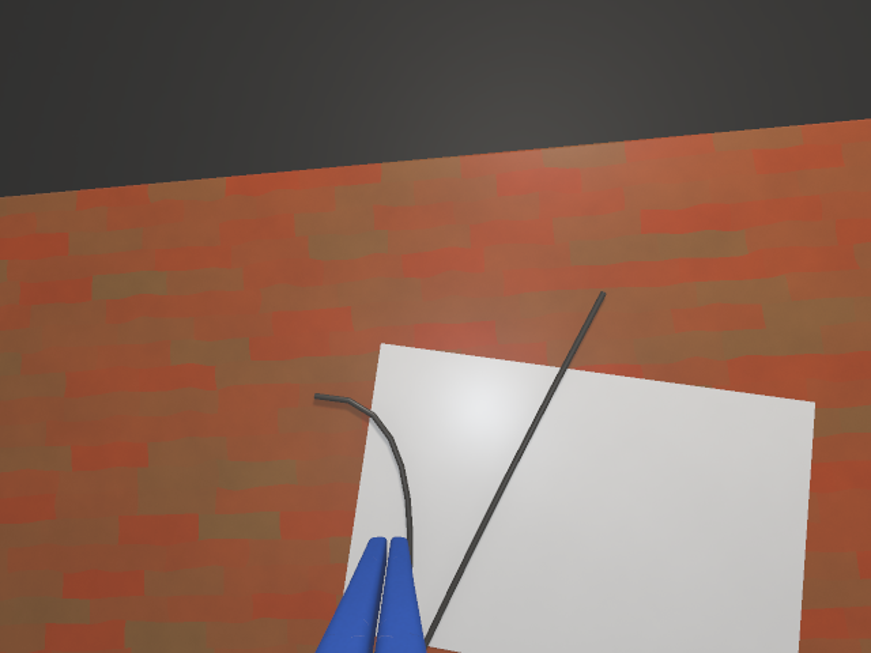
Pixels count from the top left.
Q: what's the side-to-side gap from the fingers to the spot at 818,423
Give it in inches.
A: Right 11.0 in.
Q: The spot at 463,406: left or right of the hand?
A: Right.
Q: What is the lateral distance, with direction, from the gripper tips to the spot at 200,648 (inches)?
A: Left 6.2 in.
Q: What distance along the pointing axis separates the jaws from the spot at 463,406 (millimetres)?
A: Around 230 mm.
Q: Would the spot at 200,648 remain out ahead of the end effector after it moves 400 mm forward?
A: No.
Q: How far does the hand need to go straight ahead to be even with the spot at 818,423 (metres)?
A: Around 0.206 m.
